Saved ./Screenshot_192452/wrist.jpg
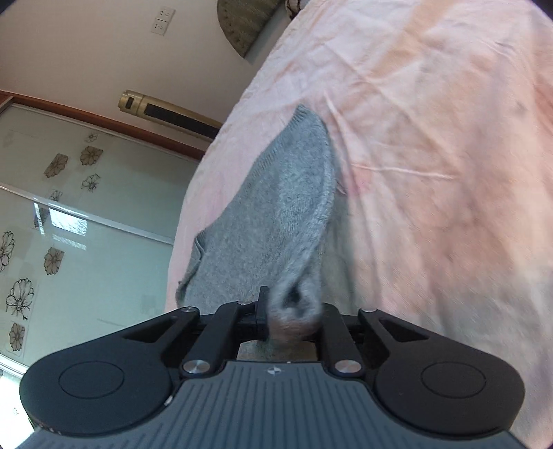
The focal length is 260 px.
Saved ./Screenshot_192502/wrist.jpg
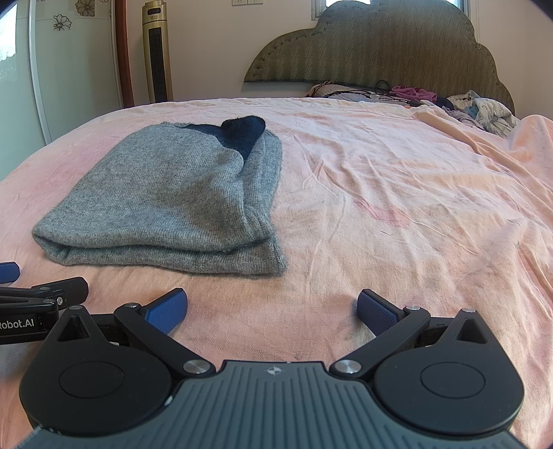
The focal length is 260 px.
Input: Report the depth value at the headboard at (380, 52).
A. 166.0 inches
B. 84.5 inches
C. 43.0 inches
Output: C
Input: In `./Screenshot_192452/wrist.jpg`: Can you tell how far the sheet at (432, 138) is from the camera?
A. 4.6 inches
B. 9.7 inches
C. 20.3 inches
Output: A
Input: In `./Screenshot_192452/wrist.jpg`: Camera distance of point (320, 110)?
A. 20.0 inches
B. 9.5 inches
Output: B
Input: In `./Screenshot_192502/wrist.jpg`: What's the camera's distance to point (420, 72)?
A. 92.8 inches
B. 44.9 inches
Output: B
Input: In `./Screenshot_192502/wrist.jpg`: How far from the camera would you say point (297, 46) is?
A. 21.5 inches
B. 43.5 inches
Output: B
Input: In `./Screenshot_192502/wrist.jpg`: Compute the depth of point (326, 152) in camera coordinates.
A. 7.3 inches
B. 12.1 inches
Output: B
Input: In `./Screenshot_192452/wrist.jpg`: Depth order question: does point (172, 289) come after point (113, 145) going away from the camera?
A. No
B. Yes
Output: A
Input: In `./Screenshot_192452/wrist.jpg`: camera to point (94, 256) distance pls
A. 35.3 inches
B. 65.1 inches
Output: A
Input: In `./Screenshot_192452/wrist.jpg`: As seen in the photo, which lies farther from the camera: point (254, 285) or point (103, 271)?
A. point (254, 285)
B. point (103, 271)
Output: B
